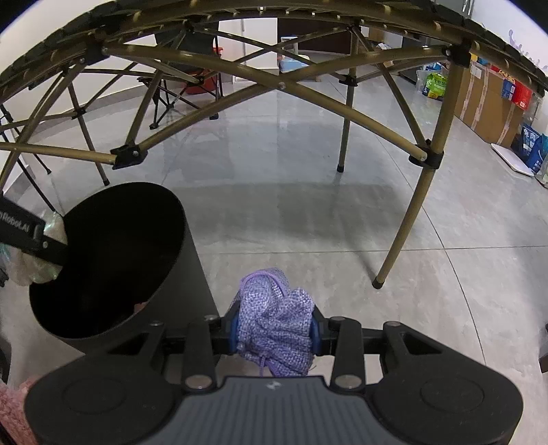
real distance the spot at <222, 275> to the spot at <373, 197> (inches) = 18.8
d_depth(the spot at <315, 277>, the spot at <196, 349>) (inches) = 17.9
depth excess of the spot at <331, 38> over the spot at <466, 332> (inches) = 94.3
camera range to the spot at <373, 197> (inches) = 27.3
